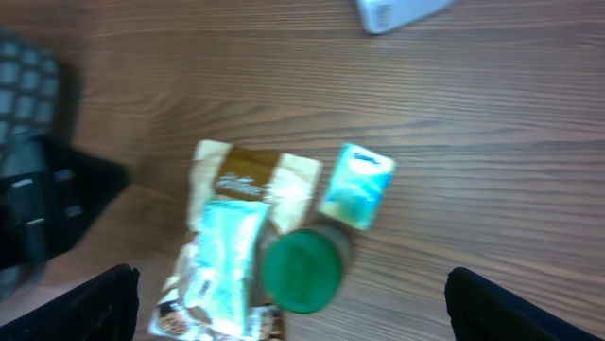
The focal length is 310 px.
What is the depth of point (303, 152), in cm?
34.3
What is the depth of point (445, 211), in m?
0.29
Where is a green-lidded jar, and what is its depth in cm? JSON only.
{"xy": [305, 264], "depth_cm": 24.7}
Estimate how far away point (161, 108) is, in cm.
40.7
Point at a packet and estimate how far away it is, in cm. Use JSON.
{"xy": [252, 185], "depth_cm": 32.7}
